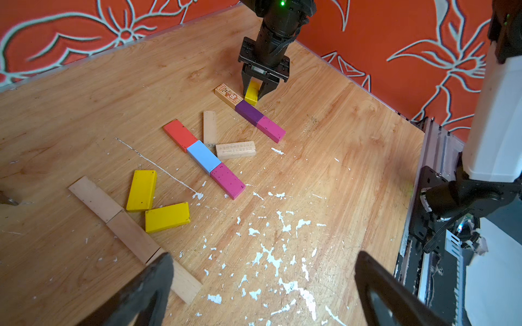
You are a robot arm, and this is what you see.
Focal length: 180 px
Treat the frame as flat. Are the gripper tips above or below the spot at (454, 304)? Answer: above
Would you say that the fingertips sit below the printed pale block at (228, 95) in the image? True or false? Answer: true
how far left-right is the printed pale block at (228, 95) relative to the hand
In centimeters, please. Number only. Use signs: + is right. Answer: -7.9
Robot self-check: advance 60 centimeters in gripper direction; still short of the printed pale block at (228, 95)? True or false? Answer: false
